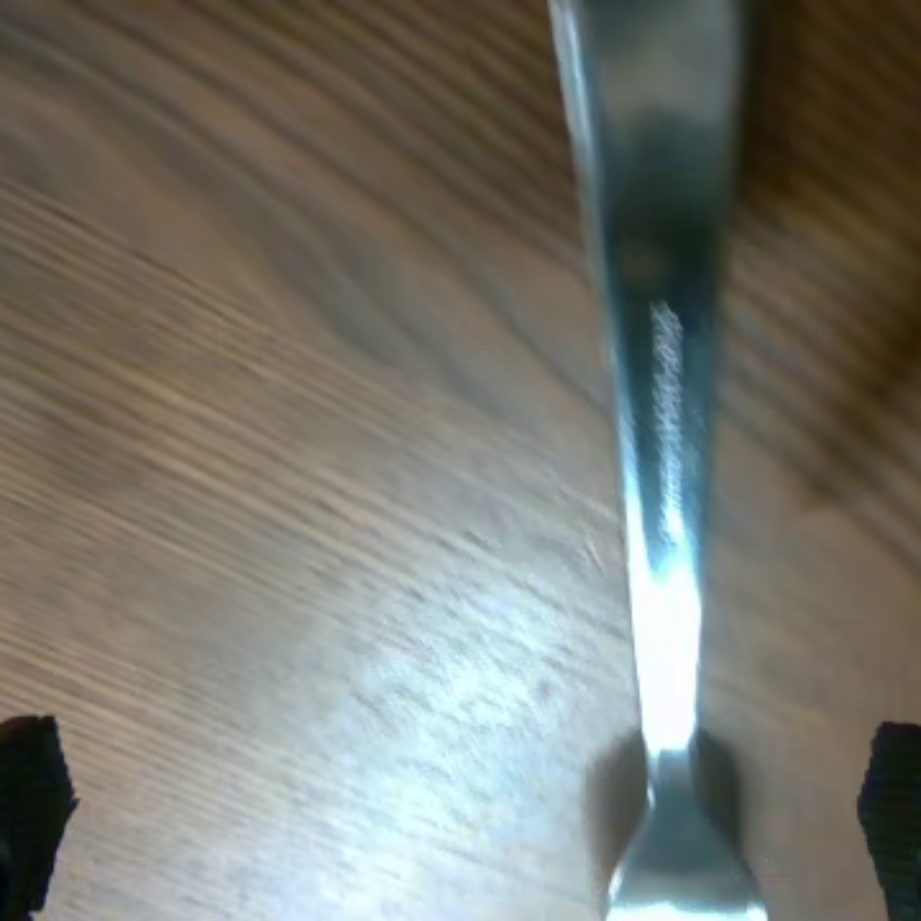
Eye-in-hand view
Forward distance along the gripper's pointing direction, fingertips to the thin metal utensil near (653, 60)?
Options: 31 mm | 20 mm
31 mm
Should you shift left or right to be lined up with the thin metal utensil near (653, 60)?
Options: left | right
right
Up-down offset from the TCP line to the thin metal utensil near (653, 60), per the wrist camera?
Options: 73 mm up | 73 mm down
73 mm up
